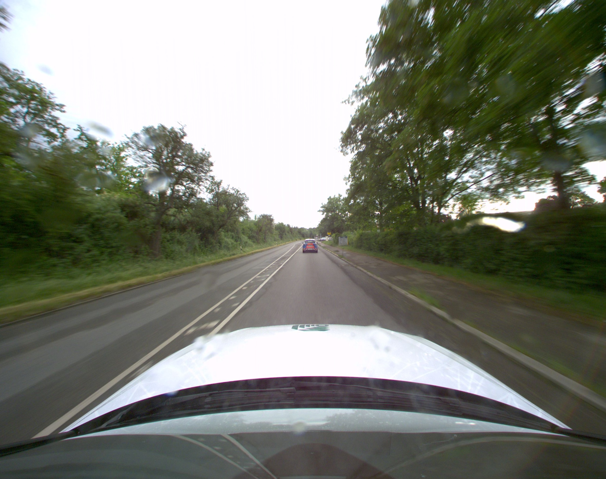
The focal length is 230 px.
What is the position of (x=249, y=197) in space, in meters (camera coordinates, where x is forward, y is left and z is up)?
(26.80, 6.87, 4.79)

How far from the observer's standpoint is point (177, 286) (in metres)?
8.17

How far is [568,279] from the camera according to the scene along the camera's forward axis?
17.8ft

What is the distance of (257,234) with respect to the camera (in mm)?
48664

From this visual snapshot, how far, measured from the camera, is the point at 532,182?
8.59 meters

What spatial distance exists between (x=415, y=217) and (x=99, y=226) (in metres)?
18.3

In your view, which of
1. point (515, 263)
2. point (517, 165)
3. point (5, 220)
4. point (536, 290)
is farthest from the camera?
point (5, 220)

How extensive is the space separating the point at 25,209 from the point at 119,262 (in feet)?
14.9

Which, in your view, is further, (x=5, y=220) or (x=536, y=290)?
(x=5, y=220)

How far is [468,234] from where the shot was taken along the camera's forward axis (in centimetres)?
876

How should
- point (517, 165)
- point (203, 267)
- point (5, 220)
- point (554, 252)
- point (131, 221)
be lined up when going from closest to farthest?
point (554, 252), point (517, 165), point (5, 220), point (203, 267), point (131, 221)

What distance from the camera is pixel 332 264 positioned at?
1333 centimetres

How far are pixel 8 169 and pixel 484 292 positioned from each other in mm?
16188

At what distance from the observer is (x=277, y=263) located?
1454 centimetres

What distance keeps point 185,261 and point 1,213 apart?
8223mm

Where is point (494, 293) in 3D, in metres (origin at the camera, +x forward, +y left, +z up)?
(5.75, -4.74, -1.38)

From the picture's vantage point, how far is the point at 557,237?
550 centimetres

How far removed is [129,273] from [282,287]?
26.1 feet

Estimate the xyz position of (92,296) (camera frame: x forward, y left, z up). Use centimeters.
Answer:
(668, 631, -170)

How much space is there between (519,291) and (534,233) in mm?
1862

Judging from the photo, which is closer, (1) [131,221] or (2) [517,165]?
(2) [517,165]

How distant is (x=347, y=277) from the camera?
8842 millimetres
